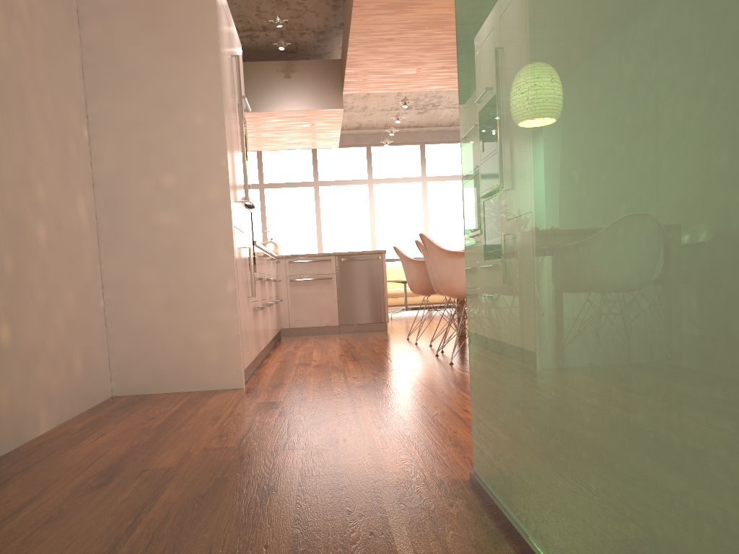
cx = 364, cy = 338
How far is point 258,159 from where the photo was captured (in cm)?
1182

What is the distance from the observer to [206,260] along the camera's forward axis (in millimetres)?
3481

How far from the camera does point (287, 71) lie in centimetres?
749

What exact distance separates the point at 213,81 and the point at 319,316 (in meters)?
3.82

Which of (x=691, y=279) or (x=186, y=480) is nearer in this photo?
(x=691, y=279)

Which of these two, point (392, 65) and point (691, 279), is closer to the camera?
point (691, 279)

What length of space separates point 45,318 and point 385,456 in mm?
1661

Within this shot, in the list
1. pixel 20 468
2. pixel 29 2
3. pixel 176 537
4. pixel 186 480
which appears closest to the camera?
pixel 176 537

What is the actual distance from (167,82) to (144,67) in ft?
0.45

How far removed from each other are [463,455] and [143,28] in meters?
2.84

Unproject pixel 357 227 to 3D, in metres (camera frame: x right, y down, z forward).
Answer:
(-0.14, -2.11, 12.07)

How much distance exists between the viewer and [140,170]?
11.2 feet

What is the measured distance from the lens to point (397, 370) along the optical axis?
394cm

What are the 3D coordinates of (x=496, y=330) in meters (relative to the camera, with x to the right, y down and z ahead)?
(0.29, -0.02, 1.41)

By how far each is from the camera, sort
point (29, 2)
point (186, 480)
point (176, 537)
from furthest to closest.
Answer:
point (29, 2), point (186, 480), point (176, 537)

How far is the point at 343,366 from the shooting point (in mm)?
4244

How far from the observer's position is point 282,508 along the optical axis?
1593 mm

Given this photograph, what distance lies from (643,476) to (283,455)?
4.78 ft

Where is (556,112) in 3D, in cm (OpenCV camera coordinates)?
(30, -35, 99)

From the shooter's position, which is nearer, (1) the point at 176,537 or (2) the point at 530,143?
(2) the point at 530,143

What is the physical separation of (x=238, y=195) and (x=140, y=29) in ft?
3.28

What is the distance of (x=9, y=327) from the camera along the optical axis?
2407 mm

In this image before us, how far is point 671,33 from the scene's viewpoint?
67 cm
